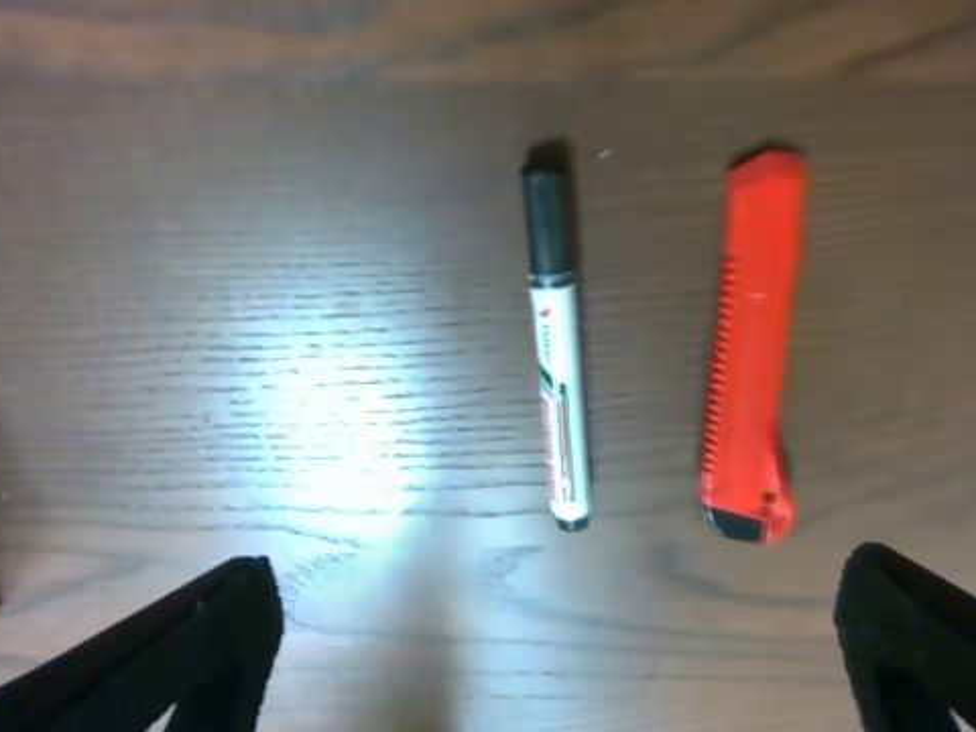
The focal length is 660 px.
(1) Assuming the fingertips can cover 200 mm in a straight line, is the black-and-white marker at pixel x=554, y=348 too far for them to reach?
A. No
B. Yes
Solution: A.
(2) What sideways direction in this view does the red utility knife at pixel x=753, y=348 need to be moved for it to be in line with the gripper?
A. right
B. left
Solution: B.
(3) Does a forward move of 300 mm take the gripper's fingertips past the red utility knife at pixel x=753, y=348?
A. No
B. Yes
Solution: B.
